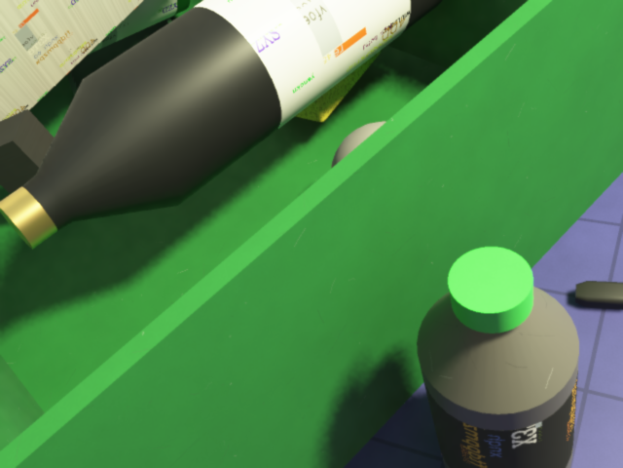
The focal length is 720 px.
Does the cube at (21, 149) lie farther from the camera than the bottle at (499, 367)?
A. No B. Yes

B

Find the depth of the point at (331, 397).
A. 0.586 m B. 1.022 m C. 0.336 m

C

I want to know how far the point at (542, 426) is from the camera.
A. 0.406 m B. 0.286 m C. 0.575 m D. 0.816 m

B

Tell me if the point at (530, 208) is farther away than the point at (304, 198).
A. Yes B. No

A

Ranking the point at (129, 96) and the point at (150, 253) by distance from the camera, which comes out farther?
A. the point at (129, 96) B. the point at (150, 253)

B

